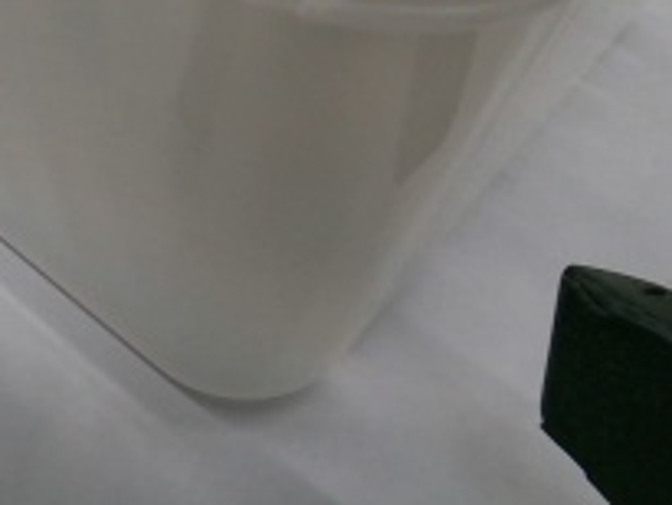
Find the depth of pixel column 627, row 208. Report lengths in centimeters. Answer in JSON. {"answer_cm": 19.5}
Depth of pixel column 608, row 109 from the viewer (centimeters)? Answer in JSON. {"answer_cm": 22.0}
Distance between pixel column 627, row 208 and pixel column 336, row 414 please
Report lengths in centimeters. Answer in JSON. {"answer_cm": 10.1}
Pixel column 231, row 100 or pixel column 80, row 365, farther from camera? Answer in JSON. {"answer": "pixel column 80, row 365"}
